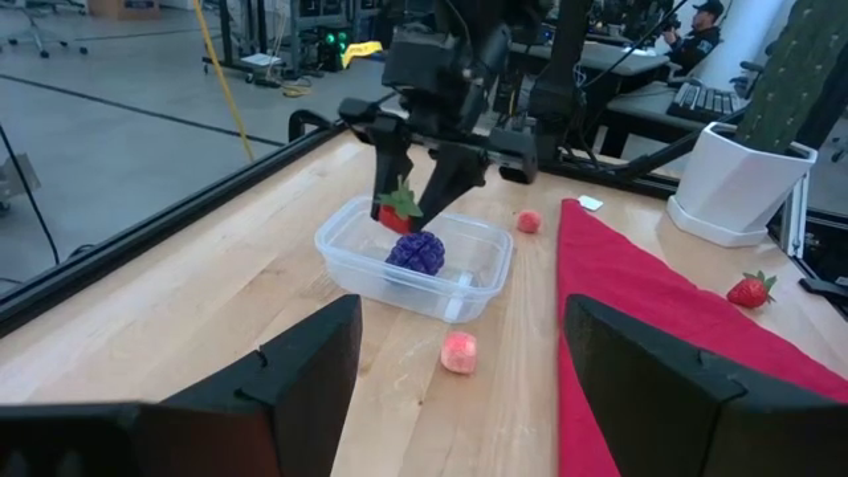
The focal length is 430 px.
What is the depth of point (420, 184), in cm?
64.2
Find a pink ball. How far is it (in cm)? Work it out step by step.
Position in the image: (460, 343)
Endpoints: (456, 371), (462, 333)
Apparent span = sqrt((462 - 456)**2 + (371 - 333)**2) = 38 px
Actual span ~ 2.9 cm
Distance from the camera = focal length * actual span / apparent span = 430 * 2.9 / 38 = 32.8 cm
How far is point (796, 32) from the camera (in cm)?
49.7
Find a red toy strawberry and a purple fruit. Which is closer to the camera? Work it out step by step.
Red toy strawberry: pixel (749, 296), depth ~ 46.7 cm
Purple fruit: pixel (416, 256), depth ~ 39.8 cm
Depths: 39.8 < 46.7
Closer to the camera: purple fruit
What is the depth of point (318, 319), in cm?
8.9
